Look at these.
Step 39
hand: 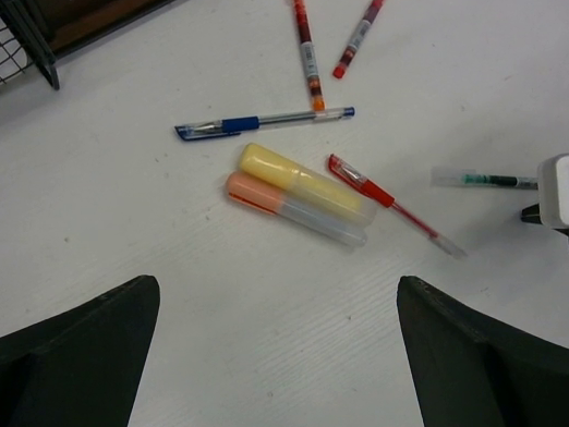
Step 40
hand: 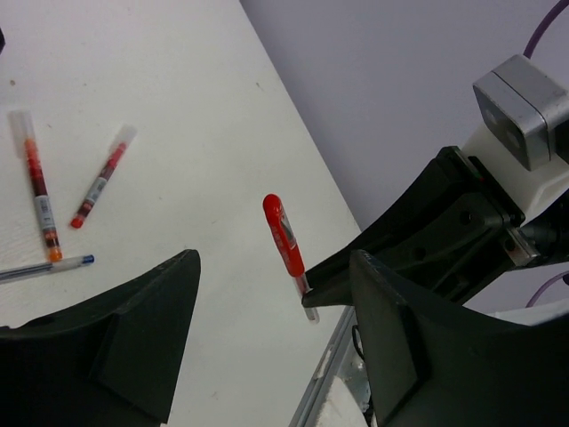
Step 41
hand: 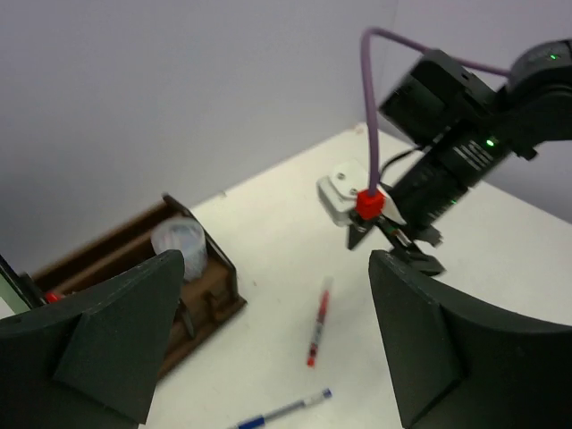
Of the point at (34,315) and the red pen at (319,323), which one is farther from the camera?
The red pen at (319,323)
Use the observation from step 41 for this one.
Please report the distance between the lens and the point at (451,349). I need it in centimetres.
~7.5 centimeters
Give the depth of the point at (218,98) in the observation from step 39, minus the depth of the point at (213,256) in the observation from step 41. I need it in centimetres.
-9.8 centimeters
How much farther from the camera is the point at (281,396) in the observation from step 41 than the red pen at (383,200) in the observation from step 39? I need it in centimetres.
5.5 centimeters
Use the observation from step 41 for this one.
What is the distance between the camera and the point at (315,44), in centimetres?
~64.9 centimeters
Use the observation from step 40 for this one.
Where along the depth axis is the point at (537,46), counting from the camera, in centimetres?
~58.6 centimeters
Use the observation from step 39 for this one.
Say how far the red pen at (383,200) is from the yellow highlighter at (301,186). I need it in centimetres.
~7.4 centimeters
